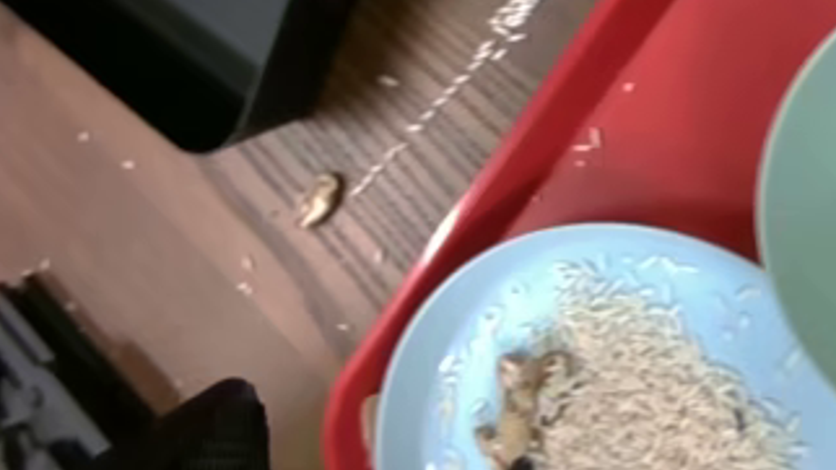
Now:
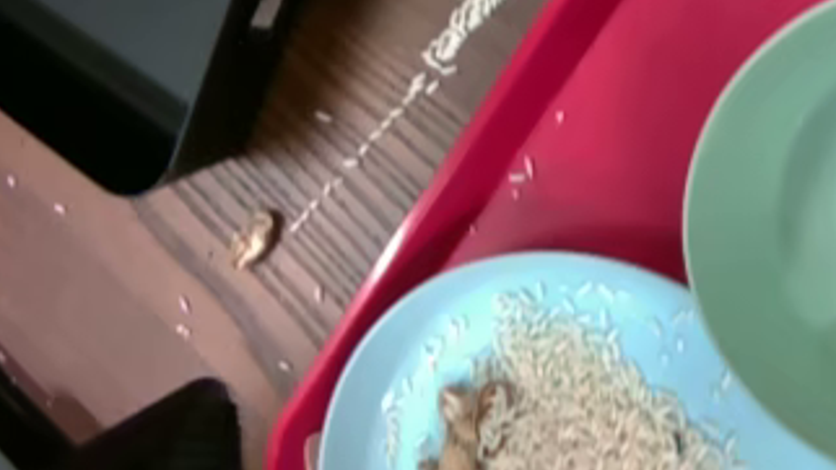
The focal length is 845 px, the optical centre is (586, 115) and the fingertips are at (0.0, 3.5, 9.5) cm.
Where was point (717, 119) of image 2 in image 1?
[795, 95]
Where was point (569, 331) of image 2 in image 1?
[632, 303]
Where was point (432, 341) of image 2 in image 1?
[492, 308]
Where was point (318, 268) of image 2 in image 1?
[379, 231]
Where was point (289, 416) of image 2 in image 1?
[348, 377]
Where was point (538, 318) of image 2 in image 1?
[600, 289]
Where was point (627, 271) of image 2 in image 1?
[692, 246]
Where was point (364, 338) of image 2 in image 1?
[425, 303]
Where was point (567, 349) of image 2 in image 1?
[628, 321]
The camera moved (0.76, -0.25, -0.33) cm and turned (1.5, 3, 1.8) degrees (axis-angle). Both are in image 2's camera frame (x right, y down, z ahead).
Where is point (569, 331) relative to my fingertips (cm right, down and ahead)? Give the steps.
Match in image 1: (632, 303)
Lens distortion: small
Without the rotation = (632, 303) rotated by (-1.5, -3, -1.8) degrees = (594, 325)
Shift in x = 594 − 569 = 25 px
Pixels from centre = 594 − 586 = 8 px
Depth = (focal length × move right − pixels from centre × move ahead) ÷ shift = (845 × 0.76 − 8 × (-0.33)) ÷ 25 = (642.2 − (-2.64)) ÷ 25 = 644.84 ÷ 25 = 25.8 cm
Right of the camera = (x − centre x) × depth ÷ focal length = (569 − 586) × 25.8 ÷ 845 = -0.5 cm
Down from the camera = (y − centre y) × depth ÷ focal length = (331 − 115) × 25.8 ÷ 845 = 6.6 cm
From the fingertips = (right, down, depth) − fingertips = (-0.5, 6.6, 25.8) − (0.0, 3.5, 9.5) = (-0.5, 3.1, 16.3) cm
Between the fingers? no
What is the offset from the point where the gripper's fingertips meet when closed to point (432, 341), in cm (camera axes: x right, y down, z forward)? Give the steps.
Match in image 1: (492, 308)
Lens distortion: small
Without the rotation = (492, 308) rotated by (-1.5, -3, -1.8) degrees = (453, 336)
Shift in x = 453 − 432 = 21 px
Pixels from centre = 453 − 586 = -133 px
Depth = (focal length × move right − pixels from centre × move ahead) ÷ shift = (845 × 0.76 − (-133) × (-0.33)) ÷ 21 = (642.2 − 43.89) ÷ 21 = 598.31 ÷ 21 = 28.5 cm
Right of the camera = (x − centre x) × depth ÷ focal length = (432 − 586) × 28.5 ÷ 845 = -5.2 cm
Down from the camera = (y − centre y) × depth ÷ focal length = (341 − 115) × 28.5 ÷ 845 = 7.6 cm
From the fingertips = (right, down, depth) − fingertips = (-5.2, 7.6, 28.5) − (0.0, 3.5, 9.5) = (-5.2, 4.1, 19.0) cm
Between the fingers? no
